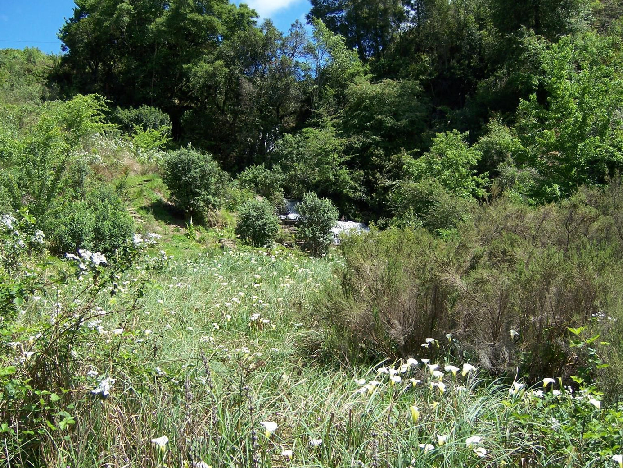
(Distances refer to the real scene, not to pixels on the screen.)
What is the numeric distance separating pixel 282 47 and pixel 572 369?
21.2 meters

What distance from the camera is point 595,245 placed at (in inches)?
161

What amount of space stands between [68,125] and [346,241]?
306 inches

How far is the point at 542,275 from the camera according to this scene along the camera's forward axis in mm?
3269

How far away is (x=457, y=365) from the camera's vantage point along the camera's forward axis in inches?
130

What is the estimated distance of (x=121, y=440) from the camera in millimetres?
2414

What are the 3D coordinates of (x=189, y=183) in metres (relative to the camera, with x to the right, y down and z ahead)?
(-2.95, -1.23, 11.18)

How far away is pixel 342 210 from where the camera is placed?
59.3 feet

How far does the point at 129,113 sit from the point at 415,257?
63.4 ft

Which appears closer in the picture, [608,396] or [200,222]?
[608,396]

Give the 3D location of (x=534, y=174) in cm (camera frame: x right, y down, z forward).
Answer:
(522, -140, 1083)

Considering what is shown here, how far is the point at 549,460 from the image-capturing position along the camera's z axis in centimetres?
202

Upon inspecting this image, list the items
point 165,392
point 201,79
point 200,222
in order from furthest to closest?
1. point 201,79
2. point 200,222
3. point 165,392

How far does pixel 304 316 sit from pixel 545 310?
2.17 m

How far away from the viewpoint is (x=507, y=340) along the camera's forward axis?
3.20m

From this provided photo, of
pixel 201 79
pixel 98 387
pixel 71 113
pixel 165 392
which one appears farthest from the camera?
pixel 201 79

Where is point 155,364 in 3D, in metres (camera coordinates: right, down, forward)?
(-1.01, 0.85, 3.00)

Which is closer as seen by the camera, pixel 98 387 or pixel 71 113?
pixel 98 387

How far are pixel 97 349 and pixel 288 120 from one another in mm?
21431

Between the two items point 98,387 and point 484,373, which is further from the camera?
point 484,373

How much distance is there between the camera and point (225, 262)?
7.29 metres

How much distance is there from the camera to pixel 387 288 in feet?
12.3

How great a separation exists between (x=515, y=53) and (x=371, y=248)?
17.3 metres
